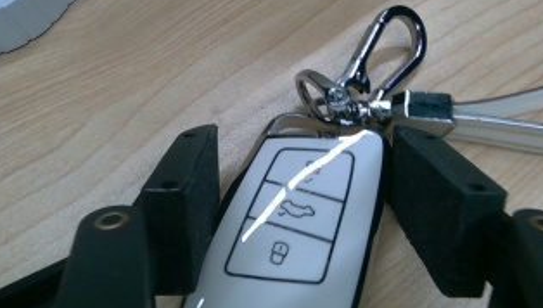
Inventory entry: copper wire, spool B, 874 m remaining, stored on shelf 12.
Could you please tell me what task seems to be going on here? Grasping a car key
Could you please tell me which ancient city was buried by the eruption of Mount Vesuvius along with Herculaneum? Pompeii was buried by the eruption of Mount Vesuvius in AD 79.
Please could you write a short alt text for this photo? A white car key with a silver clip lies on a wooden surface between black gripper fingers.
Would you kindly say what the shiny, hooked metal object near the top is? A silver clip
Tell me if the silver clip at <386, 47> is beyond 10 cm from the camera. yes
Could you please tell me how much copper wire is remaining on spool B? 874 m
